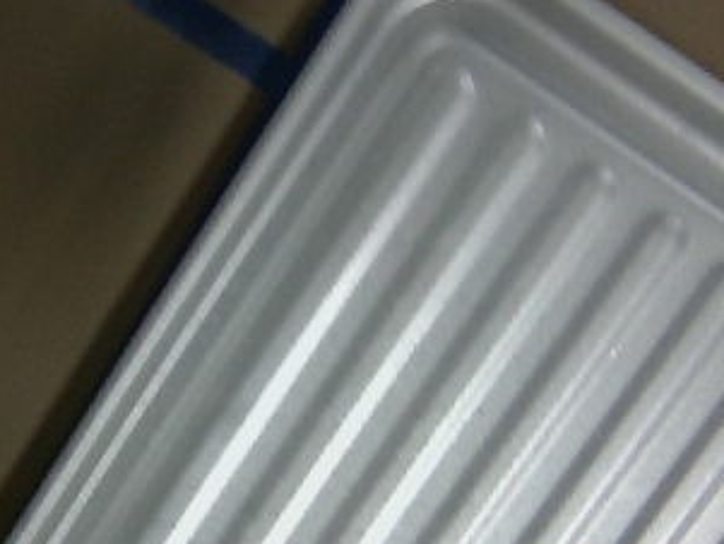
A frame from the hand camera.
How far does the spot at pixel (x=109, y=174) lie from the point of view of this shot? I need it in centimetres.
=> 26.6 cm
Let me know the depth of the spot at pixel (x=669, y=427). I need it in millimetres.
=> 278 mm
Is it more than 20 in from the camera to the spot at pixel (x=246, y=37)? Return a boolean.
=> false
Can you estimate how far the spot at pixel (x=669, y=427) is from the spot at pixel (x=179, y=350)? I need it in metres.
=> 0.119 m
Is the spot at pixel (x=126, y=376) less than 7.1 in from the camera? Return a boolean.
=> false
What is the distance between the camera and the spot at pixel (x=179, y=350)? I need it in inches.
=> 10.5 in
